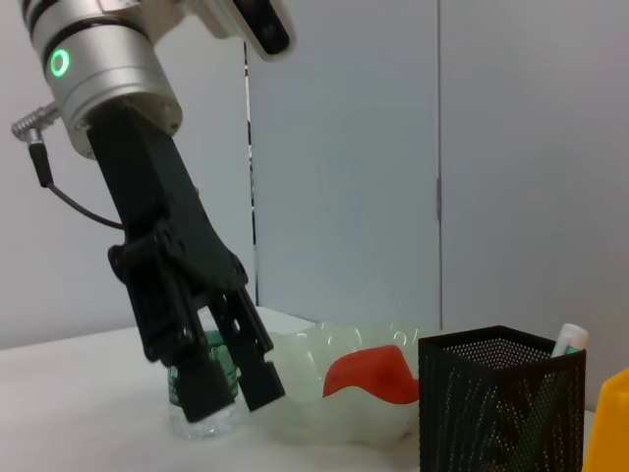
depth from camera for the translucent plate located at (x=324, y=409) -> Approximately 44.9 centimetres
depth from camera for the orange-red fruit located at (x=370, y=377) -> Approximately 49.2 centimetres
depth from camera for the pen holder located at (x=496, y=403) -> Approximately 33.0 centimetres
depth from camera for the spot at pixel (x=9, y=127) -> Approximately 79.0 centimetres
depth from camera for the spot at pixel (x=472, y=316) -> Approximately 65.0 centimetres
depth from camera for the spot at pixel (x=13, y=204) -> Approximately 80.6 centimetres
